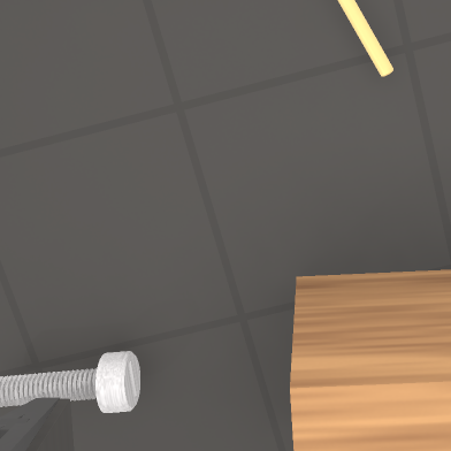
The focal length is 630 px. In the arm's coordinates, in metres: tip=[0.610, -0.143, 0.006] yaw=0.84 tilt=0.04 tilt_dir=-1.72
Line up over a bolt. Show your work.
Bolt: at (76, 384)
Spot straight below the gripper: (347, 408)
Offset right in the image ≈ -0.067 m
Offset up in the image ≈ -0.021 m (measured parallel to the ground, though from here the point appears above the landing spot)
Image right, in the arm's axes = (cos(yaw), sin(yaw)) = (cos(0.84), sin(0.84)) = (0.667, 0.745)
Image up, in the arm's axes = (-sin(yaw), cos(yaw)) = (-0.745, 0.667)
Move = offset right × image right + offset up × image up = -0.067 × (0.667, 0.745) + (-0.021) × (-0.745, 0.667) = (-0.029, -0.064) m
New position = tip + move = (0.610, -0.143) + (-0.029, -0.064) = (0.581, -0.207) m
Distance to move = √((-0.029)² + (-0.064)²) = 0.070 m
Lined up before moving (within 0.02 m)? 0.070 ≥ 0.02, so no
